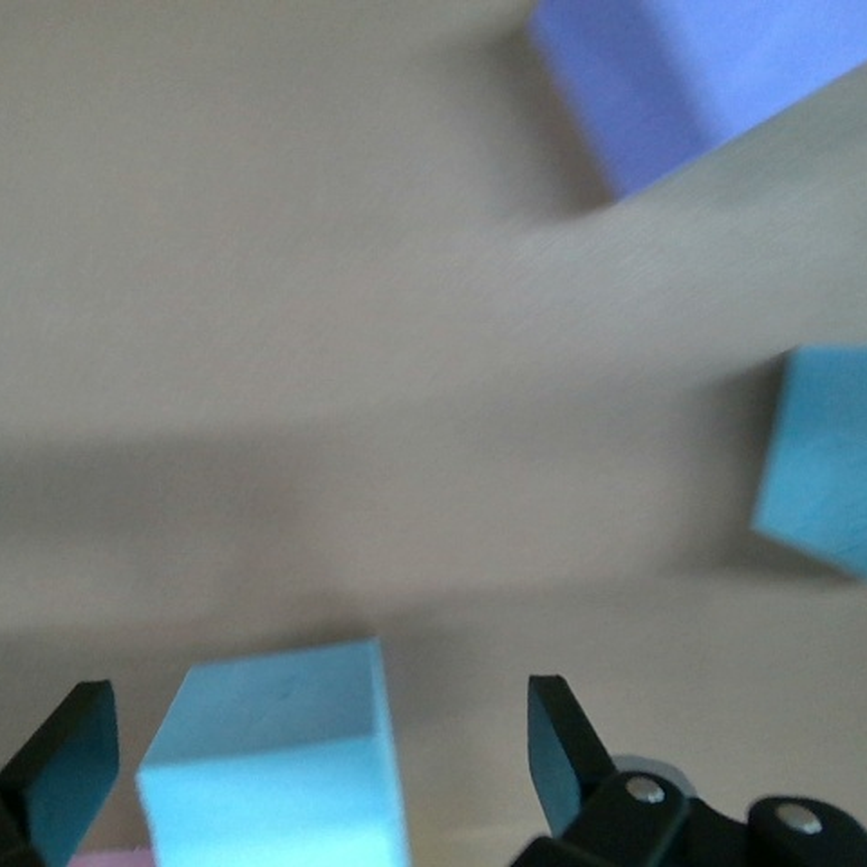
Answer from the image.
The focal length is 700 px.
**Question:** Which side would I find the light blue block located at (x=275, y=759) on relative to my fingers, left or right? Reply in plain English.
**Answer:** I'd say left.

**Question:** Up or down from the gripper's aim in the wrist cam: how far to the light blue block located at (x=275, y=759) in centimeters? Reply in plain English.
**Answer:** Move 1.2 cm down.

